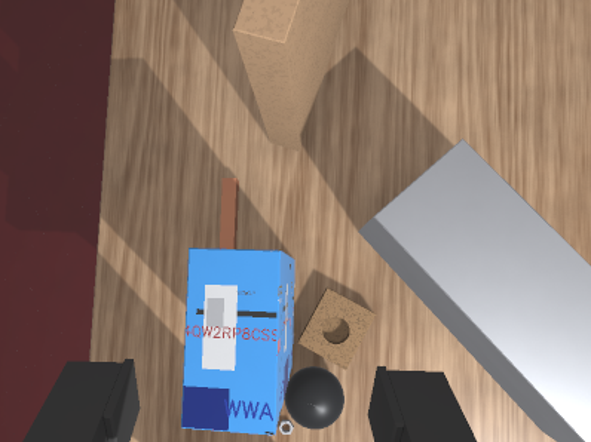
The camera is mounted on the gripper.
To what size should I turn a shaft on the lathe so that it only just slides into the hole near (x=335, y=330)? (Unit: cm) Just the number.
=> 2.6
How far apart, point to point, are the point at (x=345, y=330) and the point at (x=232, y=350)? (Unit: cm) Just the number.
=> 21.1
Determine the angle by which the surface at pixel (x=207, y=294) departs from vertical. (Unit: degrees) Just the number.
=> 90
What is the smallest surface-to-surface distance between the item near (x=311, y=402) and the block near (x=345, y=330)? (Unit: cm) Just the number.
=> 0.8
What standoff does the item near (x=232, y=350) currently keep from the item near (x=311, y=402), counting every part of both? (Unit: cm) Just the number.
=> 0.4
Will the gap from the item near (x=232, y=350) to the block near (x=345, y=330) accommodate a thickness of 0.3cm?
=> Yes.
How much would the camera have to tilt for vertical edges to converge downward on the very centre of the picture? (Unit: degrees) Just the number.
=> 7
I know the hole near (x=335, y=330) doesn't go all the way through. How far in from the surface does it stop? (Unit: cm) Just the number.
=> 1.4
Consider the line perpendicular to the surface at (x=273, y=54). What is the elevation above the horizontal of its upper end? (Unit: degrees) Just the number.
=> 0
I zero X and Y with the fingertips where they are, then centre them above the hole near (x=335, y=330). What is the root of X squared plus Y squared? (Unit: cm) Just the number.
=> 4.5
